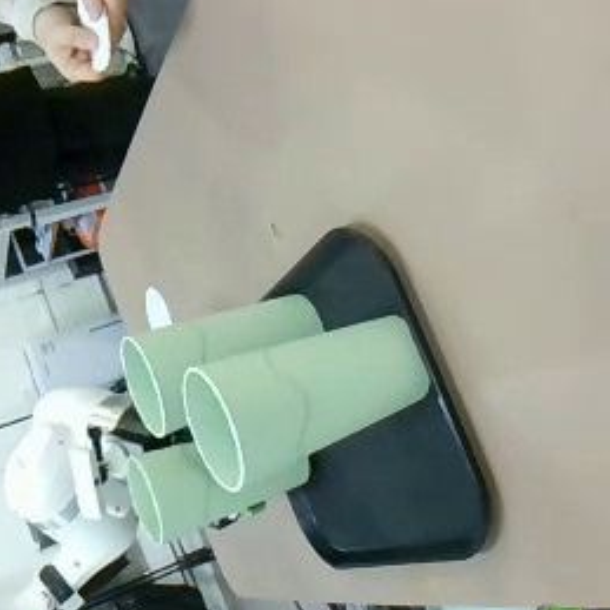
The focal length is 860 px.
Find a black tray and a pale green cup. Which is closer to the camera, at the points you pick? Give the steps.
Black tray: at (396, 493), depth ≈ 69.7 cm
Pale green cup: at (269, 408), depth ≈ 53.3 cm
Depths: 53.3 < 69.7
Closer: pale green cup
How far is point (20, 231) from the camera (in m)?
3.65
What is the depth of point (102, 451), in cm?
88.2
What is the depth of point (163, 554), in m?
4.35
